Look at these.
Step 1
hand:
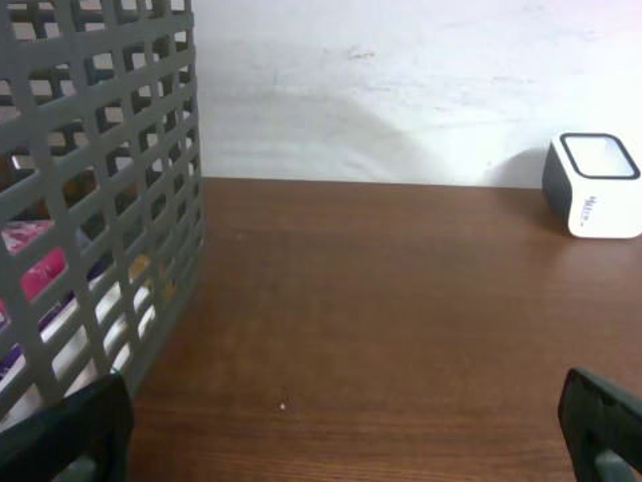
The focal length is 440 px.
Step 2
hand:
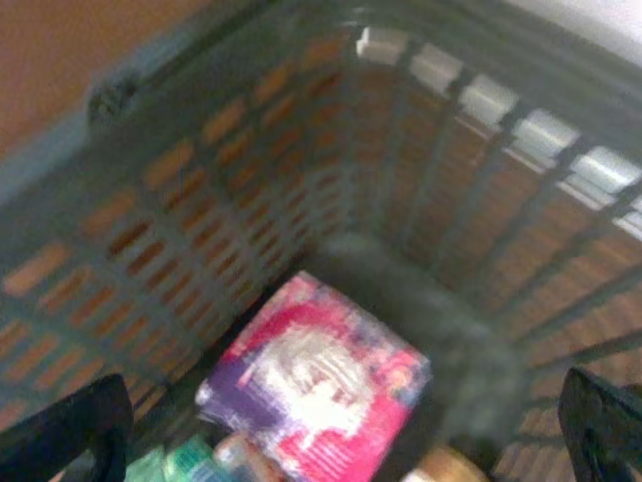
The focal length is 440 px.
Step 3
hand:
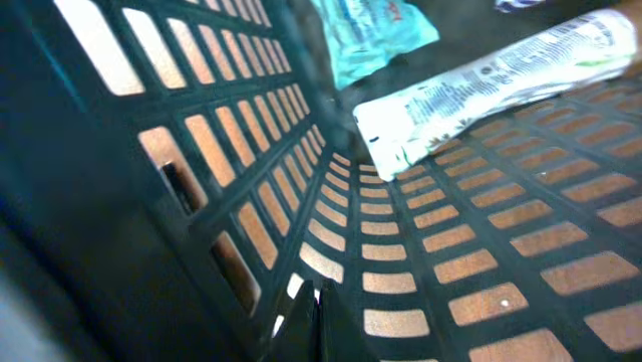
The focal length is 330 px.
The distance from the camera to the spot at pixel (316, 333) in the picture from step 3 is 3 inches.
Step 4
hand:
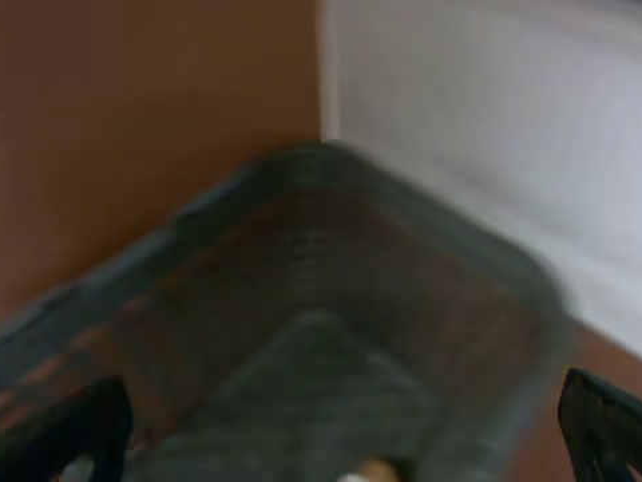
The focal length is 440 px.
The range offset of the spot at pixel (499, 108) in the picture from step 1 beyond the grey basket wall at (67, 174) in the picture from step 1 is 14 inches.
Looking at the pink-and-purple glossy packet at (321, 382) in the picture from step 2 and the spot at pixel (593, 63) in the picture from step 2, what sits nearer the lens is the spot at pixel (593, 63) in the picture from step 2.
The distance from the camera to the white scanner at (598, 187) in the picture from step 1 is 18 inches.
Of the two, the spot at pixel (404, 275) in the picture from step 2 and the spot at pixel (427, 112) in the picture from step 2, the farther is the spot at pixel (404, 275) in the picture from step 2.
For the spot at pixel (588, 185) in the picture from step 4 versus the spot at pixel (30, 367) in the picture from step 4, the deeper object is the spot at pixel (588, 185) in the picture from step 4.
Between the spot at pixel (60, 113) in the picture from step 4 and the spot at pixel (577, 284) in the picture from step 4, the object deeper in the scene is the spot at pixel (577, 284) in the picture from step 4.
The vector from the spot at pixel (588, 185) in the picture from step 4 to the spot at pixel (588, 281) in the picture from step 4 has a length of 6 inches.
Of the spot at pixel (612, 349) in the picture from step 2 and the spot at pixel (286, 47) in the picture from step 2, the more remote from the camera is the spot at pixel (612, 349) in the picture from step 2.
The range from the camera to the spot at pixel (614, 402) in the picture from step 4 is 3 inches.
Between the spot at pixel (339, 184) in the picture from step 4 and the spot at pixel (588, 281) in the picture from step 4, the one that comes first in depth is the spot at pixel (339, 184) in the picture from step 4.
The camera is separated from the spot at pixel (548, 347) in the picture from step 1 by 13 inches.
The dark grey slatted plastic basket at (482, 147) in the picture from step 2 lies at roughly 10 inches from the camera.
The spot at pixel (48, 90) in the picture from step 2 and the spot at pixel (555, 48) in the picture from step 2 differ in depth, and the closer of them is the spot at pixel (555, 48) in the picture from step 2.
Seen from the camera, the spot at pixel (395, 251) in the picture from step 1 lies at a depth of 18 inches.
